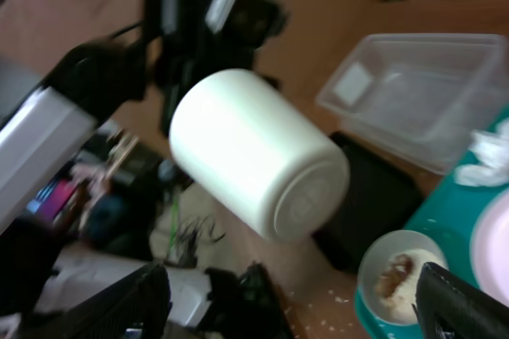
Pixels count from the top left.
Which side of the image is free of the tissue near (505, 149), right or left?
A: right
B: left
B: left
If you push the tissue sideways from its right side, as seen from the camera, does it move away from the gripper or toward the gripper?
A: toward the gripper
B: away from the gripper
A: toward the gripper
